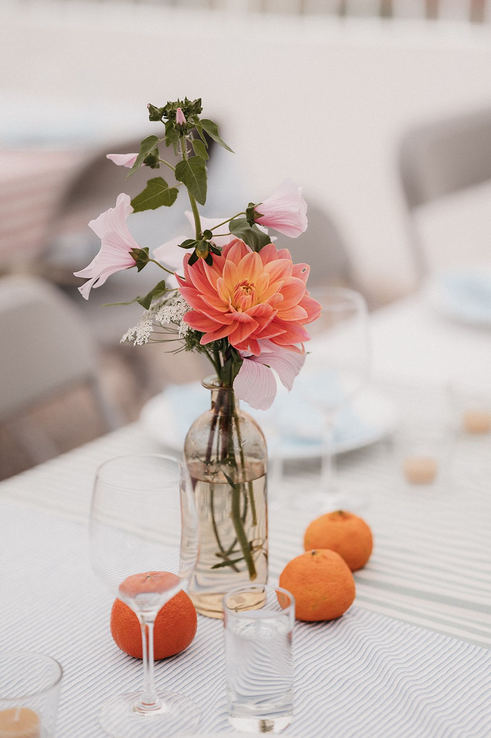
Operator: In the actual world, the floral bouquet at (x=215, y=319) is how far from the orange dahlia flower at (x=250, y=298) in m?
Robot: 0.030
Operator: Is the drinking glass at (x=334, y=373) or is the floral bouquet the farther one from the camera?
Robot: drinking glass
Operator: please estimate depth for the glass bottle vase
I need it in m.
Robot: 1.017
